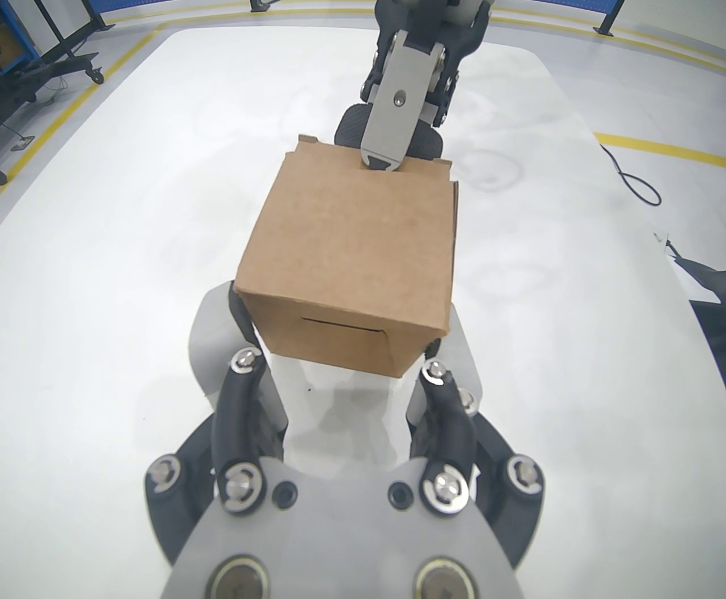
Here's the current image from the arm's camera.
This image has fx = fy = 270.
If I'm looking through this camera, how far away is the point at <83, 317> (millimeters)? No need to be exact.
178
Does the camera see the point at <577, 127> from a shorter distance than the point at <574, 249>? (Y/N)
N.
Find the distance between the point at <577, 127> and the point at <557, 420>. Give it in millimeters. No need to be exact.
348
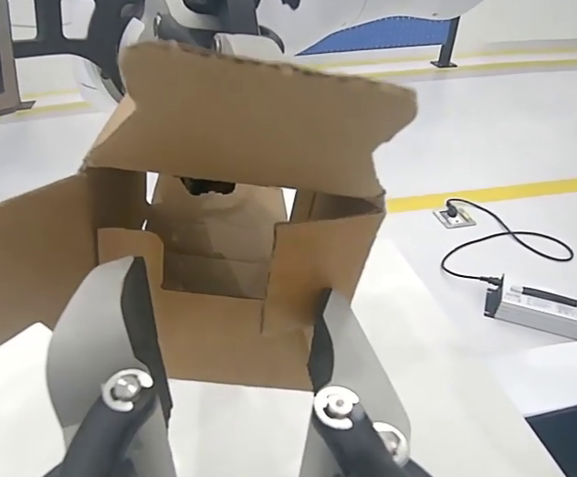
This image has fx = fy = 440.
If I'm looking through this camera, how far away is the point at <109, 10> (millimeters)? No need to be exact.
227
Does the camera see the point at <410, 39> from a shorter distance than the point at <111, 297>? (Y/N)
N.
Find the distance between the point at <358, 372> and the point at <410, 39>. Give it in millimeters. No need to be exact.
3533
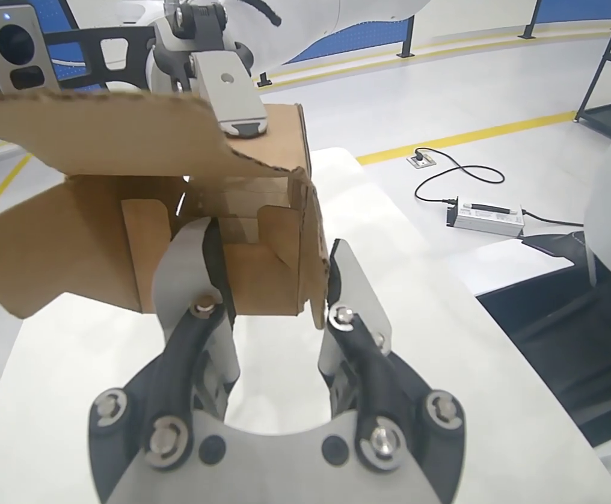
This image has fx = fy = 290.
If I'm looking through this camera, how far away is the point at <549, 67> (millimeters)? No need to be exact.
2409
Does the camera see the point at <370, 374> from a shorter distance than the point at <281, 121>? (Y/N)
Y.
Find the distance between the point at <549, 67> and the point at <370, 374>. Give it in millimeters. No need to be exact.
3489
